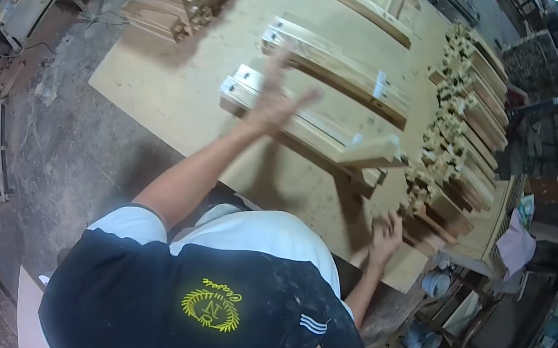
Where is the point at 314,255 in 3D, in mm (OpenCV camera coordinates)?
(56, 123, 342)

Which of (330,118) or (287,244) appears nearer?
(287,244)

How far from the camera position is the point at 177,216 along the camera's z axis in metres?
0.338

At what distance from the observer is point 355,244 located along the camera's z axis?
616 millimetres

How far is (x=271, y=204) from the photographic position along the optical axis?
23.57 inches

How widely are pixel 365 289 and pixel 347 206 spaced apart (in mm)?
230

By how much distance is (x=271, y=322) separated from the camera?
0.184 metres

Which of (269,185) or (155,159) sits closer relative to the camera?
(269,185)

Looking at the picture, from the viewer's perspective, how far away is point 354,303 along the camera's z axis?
1.506ft

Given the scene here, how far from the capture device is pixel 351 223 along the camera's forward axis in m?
0.614

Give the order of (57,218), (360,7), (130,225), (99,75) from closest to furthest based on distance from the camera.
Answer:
(130,225), (99,75), (360,7), (57,218)

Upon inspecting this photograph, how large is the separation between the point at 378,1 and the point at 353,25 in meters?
0.194

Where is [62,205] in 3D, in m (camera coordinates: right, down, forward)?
(-1.586, 0.272, 1.204)

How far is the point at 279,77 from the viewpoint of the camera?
0.375 meters

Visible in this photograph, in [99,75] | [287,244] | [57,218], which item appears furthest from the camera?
[57,218]

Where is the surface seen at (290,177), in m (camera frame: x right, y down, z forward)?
(0.028, 0.008, 0.598)

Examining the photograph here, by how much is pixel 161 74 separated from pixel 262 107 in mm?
372

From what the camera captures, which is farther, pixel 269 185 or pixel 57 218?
pixel 57 218

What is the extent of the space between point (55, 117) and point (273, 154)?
5.850ft

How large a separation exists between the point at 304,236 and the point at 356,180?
29.6 cm

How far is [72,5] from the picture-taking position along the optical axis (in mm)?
1074

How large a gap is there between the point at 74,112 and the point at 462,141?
209.1 cm

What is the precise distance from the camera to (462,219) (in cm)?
51.9
